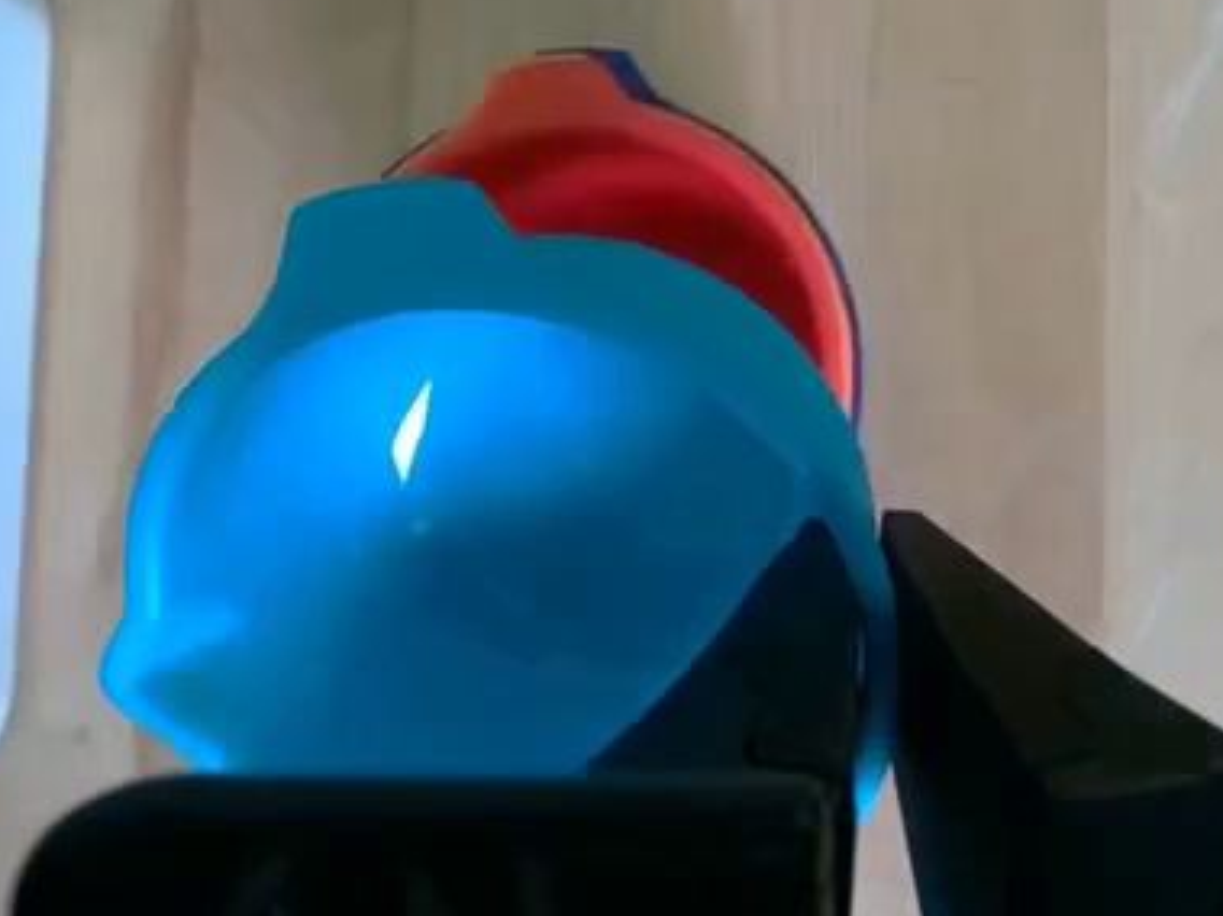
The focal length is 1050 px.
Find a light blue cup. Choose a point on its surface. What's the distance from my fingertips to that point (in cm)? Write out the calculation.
Where the fingertips would meet: pixel (847, 559), depth ≈ 10.9 cm
Light blue cup: pixel (501, 453), depth ≈ 12.0 cm
Ahead = object depth - fingertip depth = 12.0 - 10.9 = 1.1 cm
Right of the fingertips ≈ -3.9 cm
Down from the fingertips ≈ -1.0 cm
Straight-line distance = √(ahead² + right² + down²) = √(1.1² + (-3.9)² + (-1.0)²) = 4.2 cm
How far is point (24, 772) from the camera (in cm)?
21.0
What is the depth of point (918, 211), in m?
0.21
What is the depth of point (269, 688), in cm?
11.1
